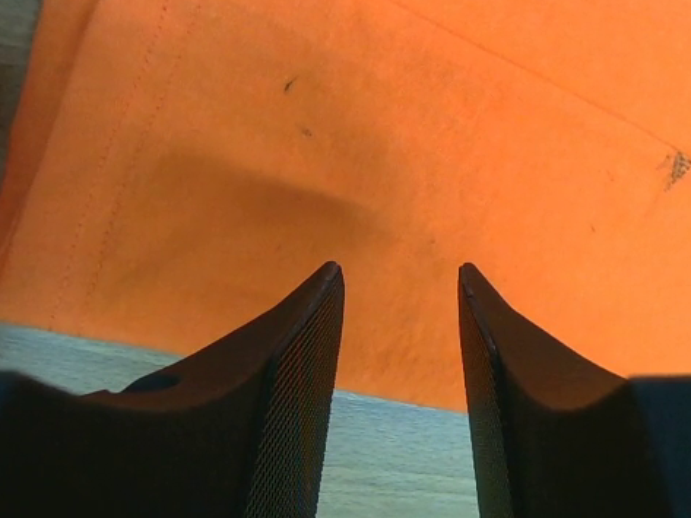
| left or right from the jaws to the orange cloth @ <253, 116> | left |
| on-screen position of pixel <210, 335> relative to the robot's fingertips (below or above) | below |
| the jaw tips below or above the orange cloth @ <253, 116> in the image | below |
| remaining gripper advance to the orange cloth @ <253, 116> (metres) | 0.043 |
